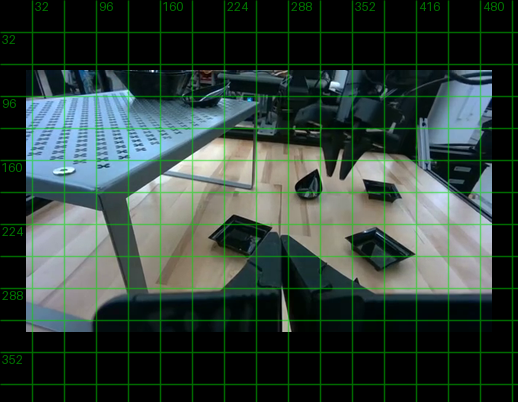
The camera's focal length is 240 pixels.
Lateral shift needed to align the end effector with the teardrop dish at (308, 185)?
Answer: Right: 8.2 cm.
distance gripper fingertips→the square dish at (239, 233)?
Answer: Approximately 22.3 cm.
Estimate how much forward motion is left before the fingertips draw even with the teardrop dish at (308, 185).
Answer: Approximately 34.9 cm.
